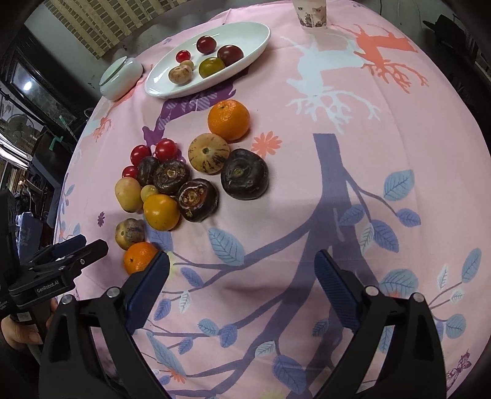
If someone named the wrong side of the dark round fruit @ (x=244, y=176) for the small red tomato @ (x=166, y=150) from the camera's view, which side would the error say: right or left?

right

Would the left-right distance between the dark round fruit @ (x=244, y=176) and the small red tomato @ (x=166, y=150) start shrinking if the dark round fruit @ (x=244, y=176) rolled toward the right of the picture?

no

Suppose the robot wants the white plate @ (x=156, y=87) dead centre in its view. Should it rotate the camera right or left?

left

